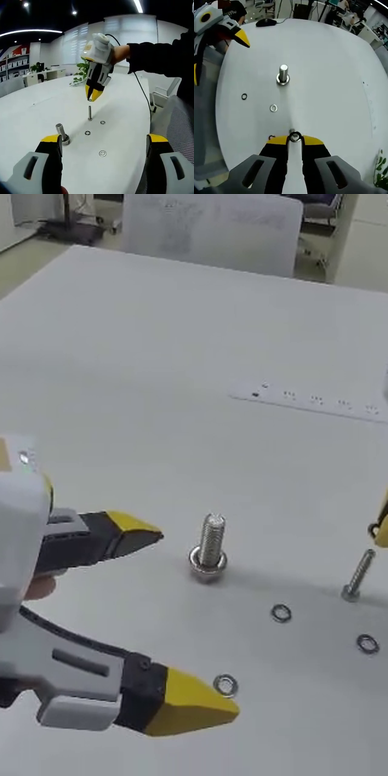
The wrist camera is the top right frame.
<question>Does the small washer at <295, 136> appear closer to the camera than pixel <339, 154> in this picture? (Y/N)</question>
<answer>Y</answer>
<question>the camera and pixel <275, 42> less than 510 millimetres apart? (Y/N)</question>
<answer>Y</answer>
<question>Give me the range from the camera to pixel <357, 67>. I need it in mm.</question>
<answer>About 300 millimetres from the camera.</answer>
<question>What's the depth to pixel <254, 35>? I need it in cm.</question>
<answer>That's 28.8 centimetres.</answer>
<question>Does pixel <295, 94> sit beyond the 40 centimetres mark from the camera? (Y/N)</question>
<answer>N</answer>
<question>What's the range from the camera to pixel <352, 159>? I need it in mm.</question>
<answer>Looks like 183 millimetres.</answer>
